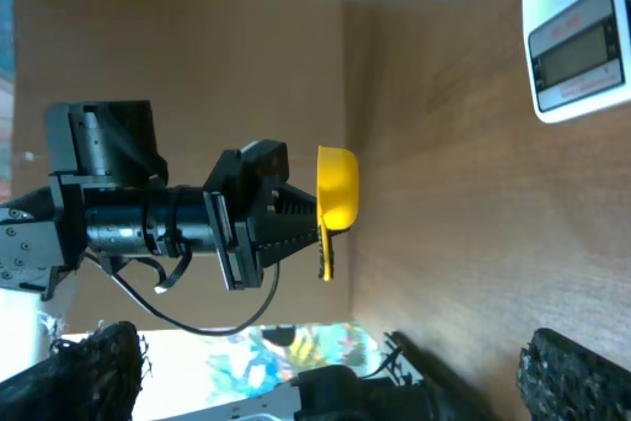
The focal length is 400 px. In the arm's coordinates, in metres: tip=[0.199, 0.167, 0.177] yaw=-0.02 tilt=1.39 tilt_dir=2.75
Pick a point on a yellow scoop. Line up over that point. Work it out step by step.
Yellow scoop: at (336, 164)
Where the gripper would land: right of the image
Gap right in the image ≈ -0.200 m
Gap up in the image ≈ 0.047 m
Image right, in the arm's axes = (cos(yaw), sin(yaw)) = (cos(-0.02), sin(-0.02)) = (1.000, -0.020)
Image up, in the arm's axes = (-sin(yaw), cos(yaw)) = (0.020, 1.000)
Move = gap right × image right + gap up × image up = -0.200 × (1.000, -0.020) + 0.047 × (0.020, 1.000) = (-0.199, 0.051) m
Goal = tip + move = (0.199, 0.167) + (-0.199, 0.051) = (0.000, 0.218) m
Distance to move = √((-0.199)² + 0.051²) = 0.205 m
Lined up before the move (within 0.02 m)? 0.205 ≥ 0.02, so no
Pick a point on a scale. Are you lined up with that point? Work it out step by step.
Scale: at (629, 37)
Where the gripper would land: right of the image
Gap right in the image ≈ -0.087 m
Gap up in the image ≈ 0.112 m
Image right, in the arm's axes = (cos(yaw), sin(yaw)) = (cos(-0.02), sin(-0.02)) = (1.000, -0.020)
Image up, in the arm's axes = (-sin(yaw), cos(yaw)) = (0.020, 1.000)
Move = gap right × image right + gap up × image up = -0.087 × (1.000, -0.020) + 0.112 × (0.020, 1.000) = (-0.085, 0.114) m
Goal = tip + move = (0.199, 0.167) + (-0.085, 0.114) = (0.114, 0.281) m
Distance to move = √((-0.085)² + 0.114²) = 0.142 m
Lined up (within 0.02 m)? 0.142 ≥ 0.02, so no
